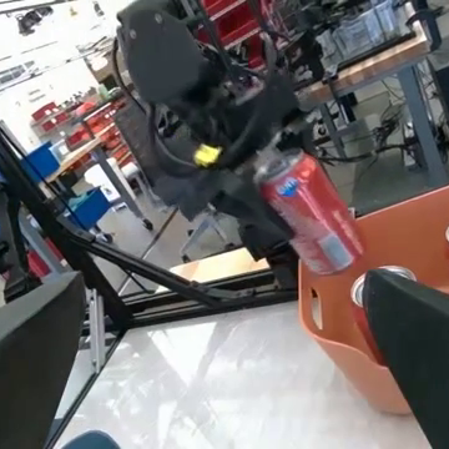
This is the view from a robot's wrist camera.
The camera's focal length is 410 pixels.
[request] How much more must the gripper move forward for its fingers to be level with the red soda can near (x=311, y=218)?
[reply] 0.235 m
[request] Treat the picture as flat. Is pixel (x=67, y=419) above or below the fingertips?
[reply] below
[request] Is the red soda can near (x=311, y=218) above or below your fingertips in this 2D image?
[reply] above
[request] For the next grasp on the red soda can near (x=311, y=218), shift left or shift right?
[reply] right
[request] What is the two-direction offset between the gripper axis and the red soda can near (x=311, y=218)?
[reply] right by 0.096 m / down by 0.065 m
